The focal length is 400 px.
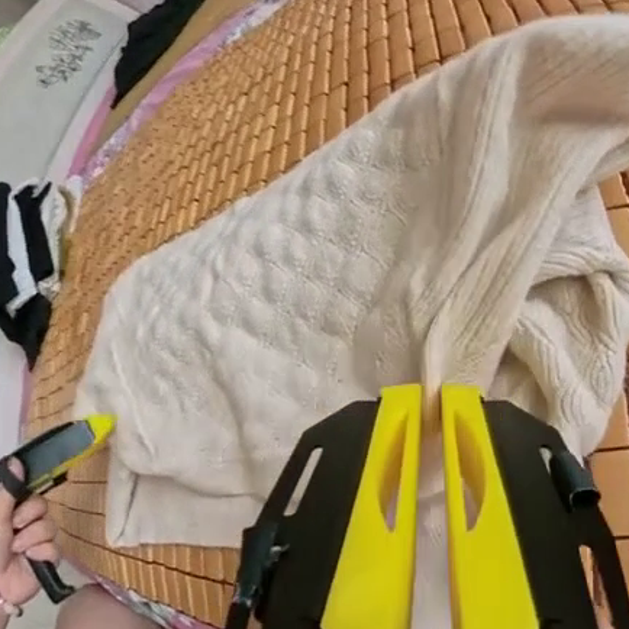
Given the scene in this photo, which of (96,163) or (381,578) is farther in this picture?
(96,163)

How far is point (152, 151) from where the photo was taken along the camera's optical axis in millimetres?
767

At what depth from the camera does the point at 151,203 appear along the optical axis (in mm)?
655

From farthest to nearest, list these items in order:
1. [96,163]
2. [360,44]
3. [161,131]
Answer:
[96,163] → [161,131] → [360,44]

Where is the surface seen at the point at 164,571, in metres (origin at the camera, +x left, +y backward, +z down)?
(0.169, -0.359, 0.247)

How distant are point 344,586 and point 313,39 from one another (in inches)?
24.05

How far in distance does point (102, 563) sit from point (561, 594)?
62.3cm

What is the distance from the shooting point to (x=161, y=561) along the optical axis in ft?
1.197

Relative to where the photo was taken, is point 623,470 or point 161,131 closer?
point 623,470

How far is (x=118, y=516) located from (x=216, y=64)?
77.2cm

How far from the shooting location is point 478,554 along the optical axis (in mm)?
59

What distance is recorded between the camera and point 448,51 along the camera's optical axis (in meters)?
0.331

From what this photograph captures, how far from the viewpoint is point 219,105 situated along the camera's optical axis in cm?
62.1

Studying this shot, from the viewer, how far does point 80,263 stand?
0.893m

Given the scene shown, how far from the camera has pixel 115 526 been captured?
423mm

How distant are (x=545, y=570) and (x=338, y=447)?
0.175ft

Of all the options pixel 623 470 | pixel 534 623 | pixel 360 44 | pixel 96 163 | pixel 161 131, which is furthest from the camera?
pixel 96 163

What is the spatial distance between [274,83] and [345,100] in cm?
17.2

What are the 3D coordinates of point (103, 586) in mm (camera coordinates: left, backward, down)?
(360, -520, 390)

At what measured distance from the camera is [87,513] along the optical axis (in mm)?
536

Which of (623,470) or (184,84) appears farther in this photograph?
(184,84)

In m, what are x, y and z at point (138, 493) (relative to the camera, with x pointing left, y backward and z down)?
(0.202, -0.409, 0.182)

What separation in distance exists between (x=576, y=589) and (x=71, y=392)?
0.810m
